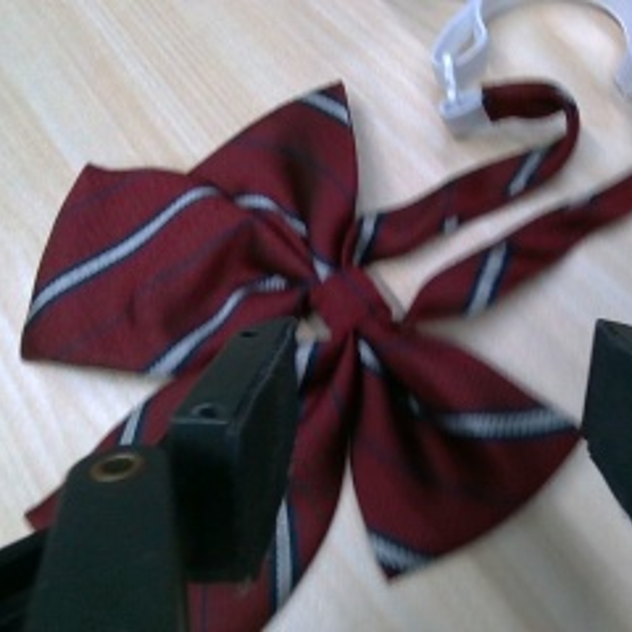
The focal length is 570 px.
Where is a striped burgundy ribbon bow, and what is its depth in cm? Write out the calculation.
Location: (206, 251)
Edge pixels: (307, 96), (457, 546)
Apparent size = √((457 − 307)² + (546 − 96)²) = 474 px
Real size ≈ 12.7 cm
Distance = focal length × real size / apparent size = 570 × 12.7 / 474 = 15.3 cm
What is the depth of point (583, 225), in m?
0.152
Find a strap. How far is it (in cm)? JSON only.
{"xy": [459, 56], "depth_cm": 17.5}
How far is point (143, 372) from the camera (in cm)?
14.8
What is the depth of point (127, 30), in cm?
18.8
